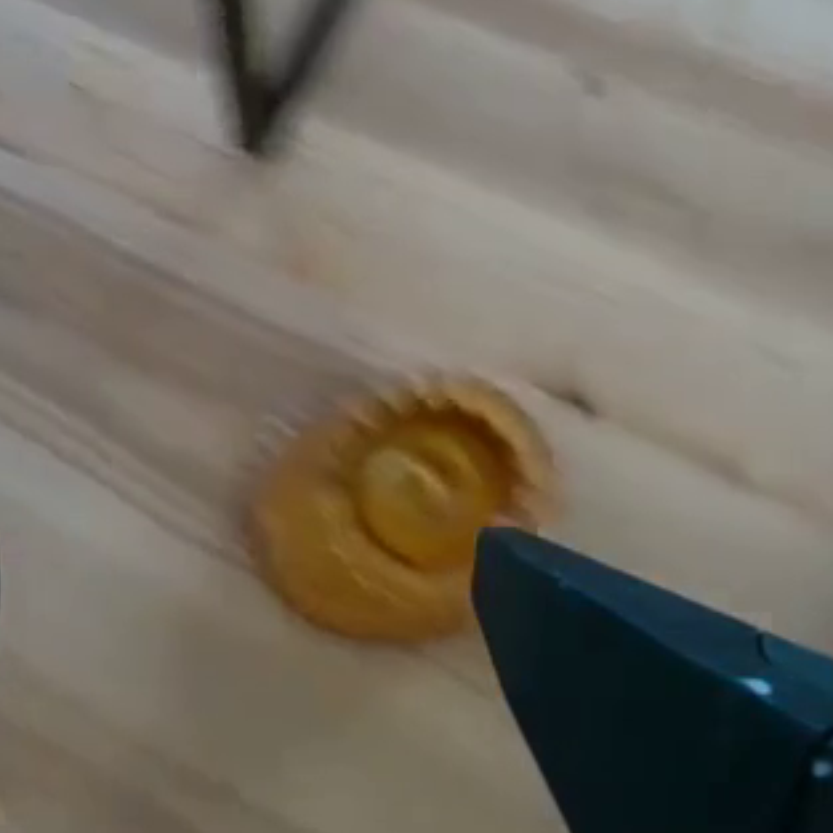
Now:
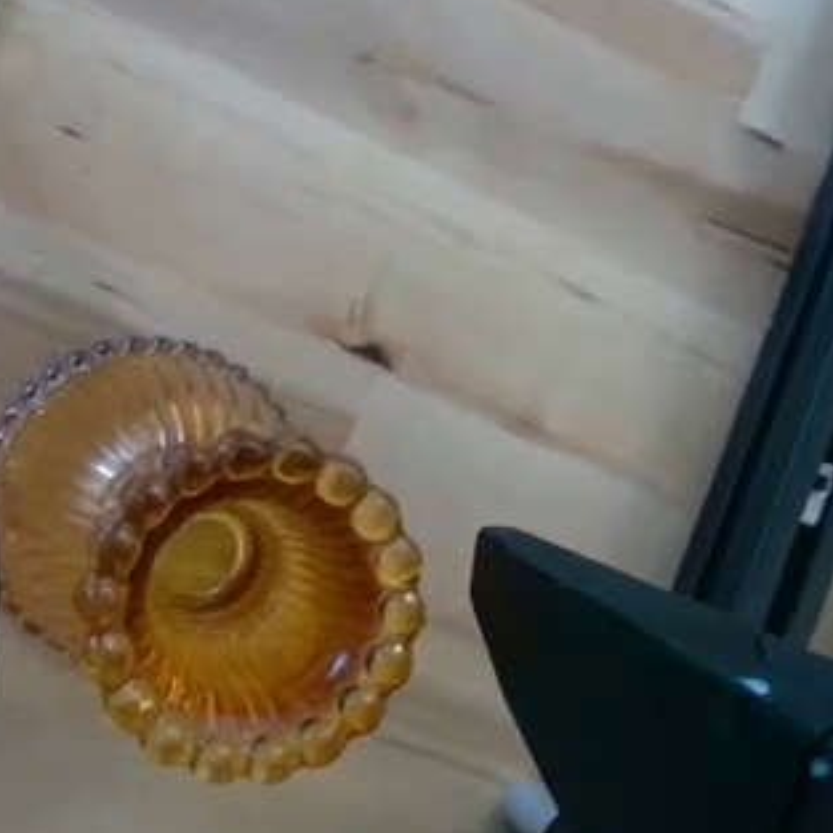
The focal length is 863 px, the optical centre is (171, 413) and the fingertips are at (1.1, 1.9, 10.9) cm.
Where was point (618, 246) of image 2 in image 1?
[824, 322]
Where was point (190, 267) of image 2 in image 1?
[425, 328]
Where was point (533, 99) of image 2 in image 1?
[736, 202]
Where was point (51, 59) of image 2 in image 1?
[328, 176]
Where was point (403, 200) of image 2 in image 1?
[611, 282]
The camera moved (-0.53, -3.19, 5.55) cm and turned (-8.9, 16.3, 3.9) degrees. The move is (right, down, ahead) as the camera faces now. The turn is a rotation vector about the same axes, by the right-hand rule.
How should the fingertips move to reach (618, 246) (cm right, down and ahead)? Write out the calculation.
Match in image 1: (824, 322)
Lens distortion: small
With the camera's turn undone = (824, 322) rotated by (8.9, -16.3, -3.9) degrees = (501, 175)
Parallax in x = 501 − 618 = -117 px
Pixels from centre = 501 − 171 = 330 px
Depth = (focal length × move right − pixels from centre × move ahead) / parallax = (863 × (-0.53) − 330 × 5.55) / (-117) = (-457.39 − 1831.5) / (-117) = -2288.89 / (-117) = 19.6 cm
Right of the camera = (x − centre x) × depth / focal length = (618 − 171) × 19.6 / 863 = 10.2 cm
Down from the camera = (y − centre y) × depth / focal length = (246 − 413) × 19.6 / 863 = -3.8 cm
From the fingertips = (right, down, depth) − fingertips = (10.2, -3.8, 19.6) − (1.1, 1.9, 10.9) = (9.1, -5.7, 8.7) cm
If I closed now, would that point be between the fingertips? no
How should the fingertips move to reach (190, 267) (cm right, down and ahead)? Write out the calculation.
Match in image 1: (425, 328)
Lens distortion: small
With the camera's turn undone = (425, 328) rotated by (8.9, -16.3, -3.9) degrees = (165, 186)
Parallax in y = 186 − 267 = -81 px
Pixels from centre = 186 − 413 = -227 px
Depth = (focal length × move down − pixels from centre × move ahead) / parallax = (863 × (-3.19) − (-227) × 5.55) / (-81) = (-2752.97 − (-1259.85)) / (-81) = -1493.12 / (-81) = 18.4 cm
Right of the camera = (x − centre x) × depth / focal length = (190 − 171) × 18.4 / 863 = 0.4 cm
Down from the camera = (y − centre y) × depth / focal length = (267 − 413) × 18.4 / 863 = -3.1 cm
From the fingertips = (right, down, depth) − fingertips = (0.4, -3.1, 18.4) − (1.1, 1.9, 10.9) = (-0.7, -5.0, 7.5) cm
If I closed now, would that point be between the fingertips? no
